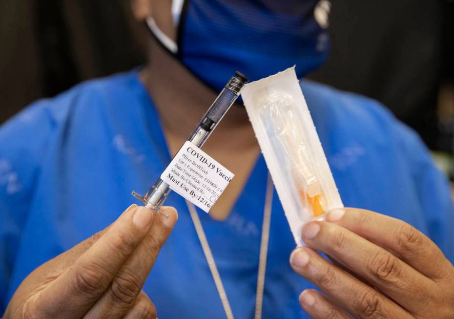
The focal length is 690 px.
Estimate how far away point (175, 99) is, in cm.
62.8
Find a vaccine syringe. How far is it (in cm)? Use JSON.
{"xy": [197, 137], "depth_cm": 42.4}
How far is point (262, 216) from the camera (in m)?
0.585
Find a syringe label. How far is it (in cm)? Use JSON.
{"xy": [196, 177], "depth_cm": 41.8}
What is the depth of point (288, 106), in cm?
45.8
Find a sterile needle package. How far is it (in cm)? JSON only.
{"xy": [291, 148], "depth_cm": 45.5}
